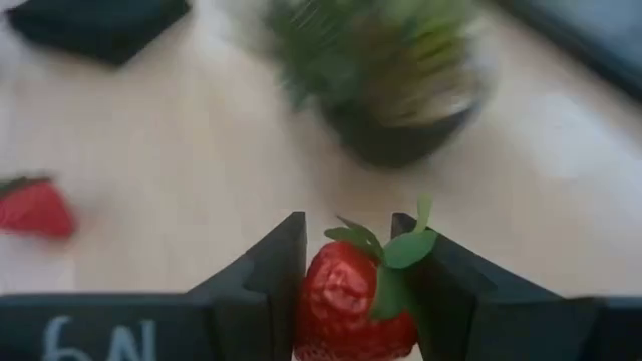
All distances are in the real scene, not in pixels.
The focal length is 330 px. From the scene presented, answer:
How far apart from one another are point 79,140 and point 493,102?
0.967ft

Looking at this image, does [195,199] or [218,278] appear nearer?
[218,278]

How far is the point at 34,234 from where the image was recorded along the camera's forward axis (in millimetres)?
176

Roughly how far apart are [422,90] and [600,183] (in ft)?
0.440

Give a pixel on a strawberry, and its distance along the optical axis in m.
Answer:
(350,300), 0.079 m

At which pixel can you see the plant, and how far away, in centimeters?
(395, 74), 13.7 centimeters

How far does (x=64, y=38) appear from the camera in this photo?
26.0cm

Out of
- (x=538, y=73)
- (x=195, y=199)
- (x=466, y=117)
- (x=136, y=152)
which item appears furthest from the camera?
(x=538, y=73)

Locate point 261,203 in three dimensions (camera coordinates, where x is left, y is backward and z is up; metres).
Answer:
(0.035, -0.193, -0.014)

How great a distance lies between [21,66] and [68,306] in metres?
0.349

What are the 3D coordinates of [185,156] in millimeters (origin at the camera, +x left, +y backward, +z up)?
(89, -214, 15)

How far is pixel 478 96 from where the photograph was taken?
162mm

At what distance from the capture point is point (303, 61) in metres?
0.146

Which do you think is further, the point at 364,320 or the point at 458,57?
the point at 458,57

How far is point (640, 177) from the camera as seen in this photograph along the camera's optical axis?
0.194 metres

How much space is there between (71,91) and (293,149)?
0.626 ft

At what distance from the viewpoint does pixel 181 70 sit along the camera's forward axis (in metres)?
0.266

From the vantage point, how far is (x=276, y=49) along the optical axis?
5.93 inches

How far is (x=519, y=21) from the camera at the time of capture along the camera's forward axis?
0.944 ft
